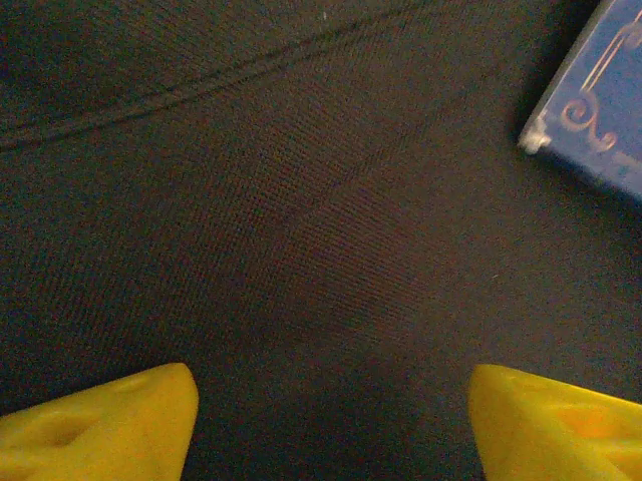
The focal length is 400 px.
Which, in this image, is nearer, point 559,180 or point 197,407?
point 197,407

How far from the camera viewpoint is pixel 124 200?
8.4cm

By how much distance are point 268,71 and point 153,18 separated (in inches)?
0.94

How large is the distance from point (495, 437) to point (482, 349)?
0.04 metres

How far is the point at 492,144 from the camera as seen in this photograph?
114 mm

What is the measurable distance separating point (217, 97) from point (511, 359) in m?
0.12

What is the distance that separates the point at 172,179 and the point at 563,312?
129 millimetres

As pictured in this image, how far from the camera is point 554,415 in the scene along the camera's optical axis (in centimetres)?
6.7

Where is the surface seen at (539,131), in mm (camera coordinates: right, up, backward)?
(60, 30, -109)

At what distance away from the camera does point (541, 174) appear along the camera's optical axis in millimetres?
120

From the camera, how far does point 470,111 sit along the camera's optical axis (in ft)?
0.36

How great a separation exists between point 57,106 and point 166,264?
1.47 inches

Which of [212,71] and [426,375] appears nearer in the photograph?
[212,71]

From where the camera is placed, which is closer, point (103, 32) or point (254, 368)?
point (103, 32)

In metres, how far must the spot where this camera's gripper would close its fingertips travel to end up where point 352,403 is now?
0.02

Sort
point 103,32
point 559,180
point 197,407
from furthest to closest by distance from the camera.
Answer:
point 559,180 → point 197,407 → point 103,32

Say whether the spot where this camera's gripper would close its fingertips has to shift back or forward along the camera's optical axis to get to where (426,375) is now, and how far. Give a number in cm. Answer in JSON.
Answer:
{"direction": "forward", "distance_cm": 2.4}

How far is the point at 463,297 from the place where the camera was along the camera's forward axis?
0.12 meters

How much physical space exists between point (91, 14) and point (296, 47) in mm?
39

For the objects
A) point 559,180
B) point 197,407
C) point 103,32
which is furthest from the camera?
point 559,180

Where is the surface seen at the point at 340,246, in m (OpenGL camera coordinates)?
(0.005, -0.002, -0.100)

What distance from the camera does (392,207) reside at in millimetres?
105

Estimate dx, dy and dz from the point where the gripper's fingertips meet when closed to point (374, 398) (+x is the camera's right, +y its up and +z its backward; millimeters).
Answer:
(14, -11, -19)

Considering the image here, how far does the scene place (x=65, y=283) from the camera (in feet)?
0.27

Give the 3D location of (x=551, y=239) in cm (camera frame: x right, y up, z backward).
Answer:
(7.4, 0.0, -12.7)

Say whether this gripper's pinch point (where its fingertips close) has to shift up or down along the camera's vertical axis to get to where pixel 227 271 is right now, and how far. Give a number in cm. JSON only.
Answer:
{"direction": "up", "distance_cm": 2.8}

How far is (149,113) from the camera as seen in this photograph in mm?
81
